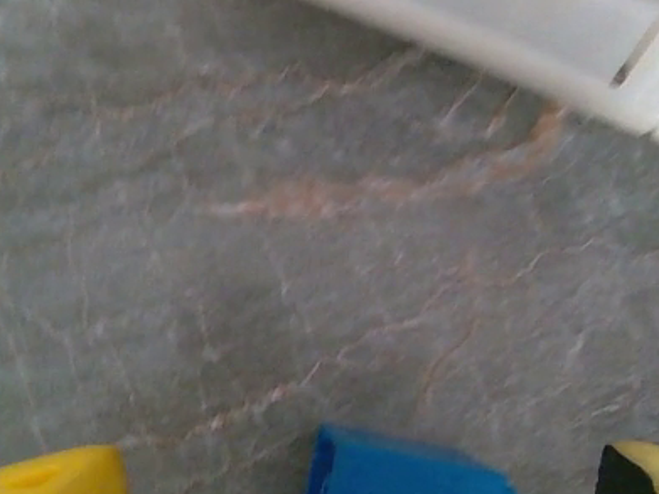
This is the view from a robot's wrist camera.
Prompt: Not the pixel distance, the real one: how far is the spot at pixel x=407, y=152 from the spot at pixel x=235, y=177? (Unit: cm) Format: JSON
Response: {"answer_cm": 4.7}

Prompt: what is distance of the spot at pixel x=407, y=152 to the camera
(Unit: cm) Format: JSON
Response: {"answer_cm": 18.1}

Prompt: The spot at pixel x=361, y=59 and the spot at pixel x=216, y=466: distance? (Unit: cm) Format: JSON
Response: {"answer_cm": 11.3}

